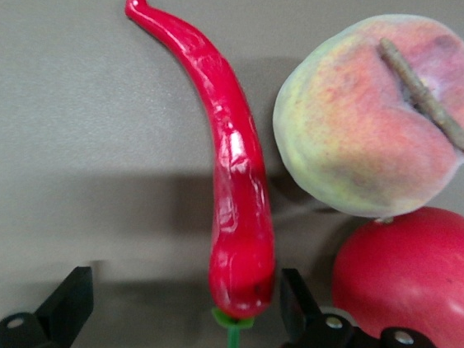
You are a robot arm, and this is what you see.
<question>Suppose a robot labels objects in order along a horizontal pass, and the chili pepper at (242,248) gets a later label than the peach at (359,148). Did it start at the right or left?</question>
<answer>Right</answer>
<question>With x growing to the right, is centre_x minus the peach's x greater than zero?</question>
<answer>No</answer>
